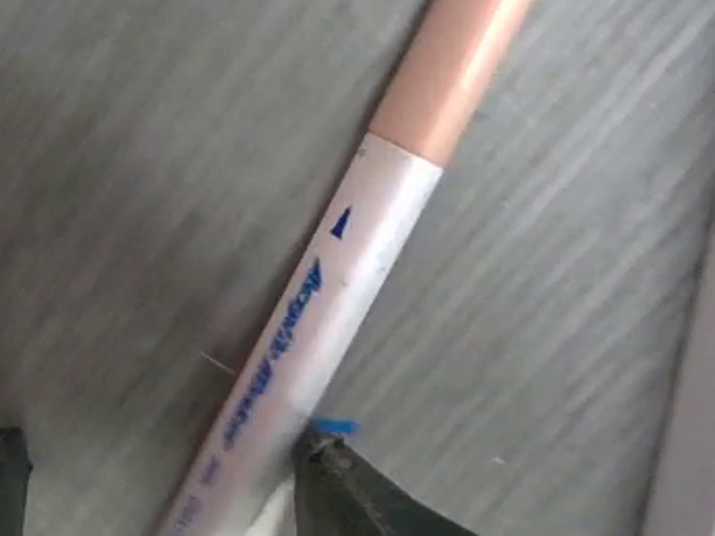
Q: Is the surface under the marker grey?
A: Yes, the surface under the marker is grey.
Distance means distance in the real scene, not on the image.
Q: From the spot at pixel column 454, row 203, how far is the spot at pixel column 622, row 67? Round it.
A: ~0.03 m
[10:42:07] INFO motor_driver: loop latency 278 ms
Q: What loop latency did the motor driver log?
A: The motor driver logged a loop latency of 278 ms.
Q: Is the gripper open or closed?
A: It is open.
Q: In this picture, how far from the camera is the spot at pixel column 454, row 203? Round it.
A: ~0.14 m
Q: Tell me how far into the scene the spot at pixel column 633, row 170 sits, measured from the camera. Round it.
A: ~0.15 m
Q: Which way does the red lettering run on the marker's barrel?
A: The lettering is blue, not red; it runs lengthwise.
